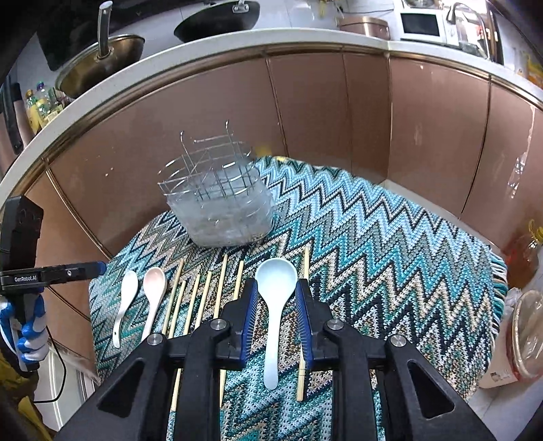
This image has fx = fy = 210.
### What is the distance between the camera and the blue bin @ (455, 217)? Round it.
Blue bin not visible.

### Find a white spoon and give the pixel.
(127, 291)

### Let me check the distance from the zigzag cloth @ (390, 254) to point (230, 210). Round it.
0.22m.

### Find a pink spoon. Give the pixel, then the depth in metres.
(154, 285), 0.27m

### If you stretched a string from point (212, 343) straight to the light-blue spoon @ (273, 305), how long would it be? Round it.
0.16m.

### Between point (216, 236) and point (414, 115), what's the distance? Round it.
0.89m.

